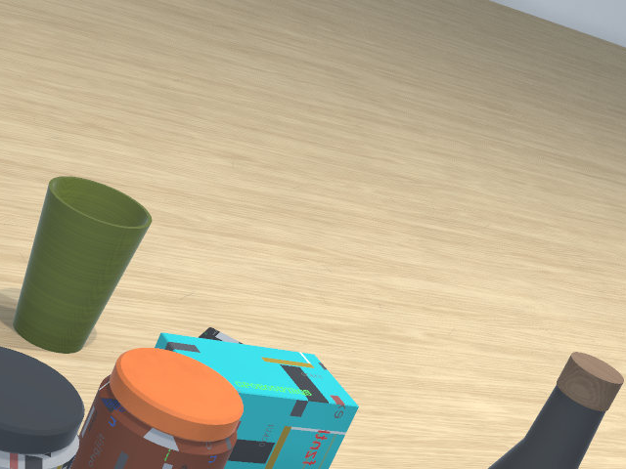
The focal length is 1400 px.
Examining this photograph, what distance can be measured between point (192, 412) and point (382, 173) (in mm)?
1115

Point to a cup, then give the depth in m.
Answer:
[76,261], 0.977 m

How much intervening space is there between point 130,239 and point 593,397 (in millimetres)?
390

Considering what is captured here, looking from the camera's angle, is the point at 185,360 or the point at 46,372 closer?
the point at 46,372

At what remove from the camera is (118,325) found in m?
1.096

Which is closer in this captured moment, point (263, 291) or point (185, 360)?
point (185, 360)

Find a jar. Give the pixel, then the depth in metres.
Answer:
(159, 415), 0.769 metres

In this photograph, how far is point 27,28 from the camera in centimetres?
178.9

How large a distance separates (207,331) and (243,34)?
4.037 ft

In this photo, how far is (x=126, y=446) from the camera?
0.775m

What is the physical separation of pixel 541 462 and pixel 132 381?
22.8 centimetres

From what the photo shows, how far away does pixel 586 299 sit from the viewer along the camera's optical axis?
1716 millimetres

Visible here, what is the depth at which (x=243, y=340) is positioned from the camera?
3.838 ft

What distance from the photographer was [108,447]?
78.1 cm

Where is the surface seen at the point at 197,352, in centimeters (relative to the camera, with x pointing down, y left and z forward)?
(7.8, 7.7, 92.9)

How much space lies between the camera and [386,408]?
1165mm

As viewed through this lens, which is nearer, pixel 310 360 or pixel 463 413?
pixel 310 360

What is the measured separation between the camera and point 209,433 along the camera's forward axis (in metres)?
0.780

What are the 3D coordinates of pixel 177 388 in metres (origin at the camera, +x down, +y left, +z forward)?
(0.088, 0.077, 0.796)
